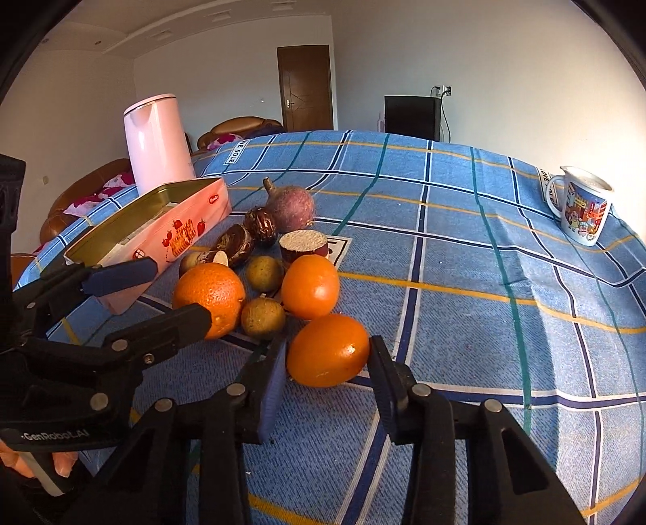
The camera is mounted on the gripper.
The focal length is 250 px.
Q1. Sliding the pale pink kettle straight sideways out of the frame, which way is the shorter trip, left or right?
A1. Left.

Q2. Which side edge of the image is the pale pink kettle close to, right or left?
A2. Left.

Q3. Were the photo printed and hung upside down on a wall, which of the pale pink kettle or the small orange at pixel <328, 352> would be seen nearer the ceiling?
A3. The small orange.

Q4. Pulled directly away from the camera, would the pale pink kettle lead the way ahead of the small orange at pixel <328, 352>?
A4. Yes.

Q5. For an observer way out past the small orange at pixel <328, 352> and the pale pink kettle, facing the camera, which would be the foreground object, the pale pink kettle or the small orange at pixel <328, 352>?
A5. The pale pink kettle.

